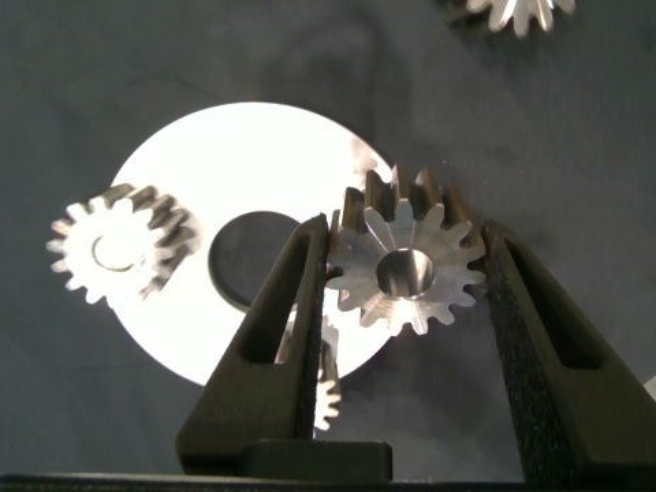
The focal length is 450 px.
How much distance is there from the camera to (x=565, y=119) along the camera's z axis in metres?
0.188

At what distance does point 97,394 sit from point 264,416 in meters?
0.192

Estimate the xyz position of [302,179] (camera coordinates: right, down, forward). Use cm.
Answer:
(-1.0, -2.8, 18.7)

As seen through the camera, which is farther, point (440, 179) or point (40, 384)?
point (40, 384)

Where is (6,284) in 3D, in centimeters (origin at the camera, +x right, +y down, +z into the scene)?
(-13.9, 1.7, 20.4)

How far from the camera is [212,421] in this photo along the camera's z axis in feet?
0.225

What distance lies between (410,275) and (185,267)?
0.119 meters

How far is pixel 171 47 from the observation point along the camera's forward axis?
173 mm

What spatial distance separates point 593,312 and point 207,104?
213 mm

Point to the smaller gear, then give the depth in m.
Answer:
(405, 267), 0.113 m

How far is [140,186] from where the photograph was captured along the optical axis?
0.184 meters

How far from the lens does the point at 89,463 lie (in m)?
0.239

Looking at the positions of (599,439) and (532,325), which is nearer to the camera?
(599,439)

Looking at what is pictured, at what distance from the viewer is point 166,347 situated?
0.212 meters

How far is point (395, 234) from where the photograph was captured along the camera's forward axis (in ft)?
0.348

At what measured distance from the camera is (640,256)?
0.697 ft

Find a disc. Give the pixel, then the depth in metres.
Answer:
(182, 163), 0.182 metres

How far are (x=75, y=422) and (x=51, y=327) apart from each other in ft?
0.178

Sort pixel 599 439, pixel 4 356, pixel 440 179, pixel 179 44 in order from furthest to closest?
1. pixel 4 356
2. pixel 440 179
3. pixel 179 44
4. pixel 599 439
